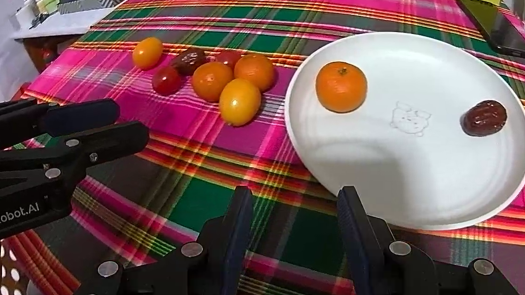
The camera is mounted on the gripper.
Question: Should the operator aim the camera further right or left to push the dark phone out of the frame sooner?
Answer: left

Question: Seen from the camera, does reaching the orange at pixel (x=339, y=81) from its right put the hand between the dark phone and the orange at pixel (x=339, y=81)?
Answer: yes

Question: Pulling the white plate at pixel (x=419, y=174) to centre it in the picture: is the leading edge its left or right side?
Answer: left

Question: Would a gripper nudging the white plate at pixel (x=419, y=174) straight to the image's vertical midline push it right or left?
Answer: left

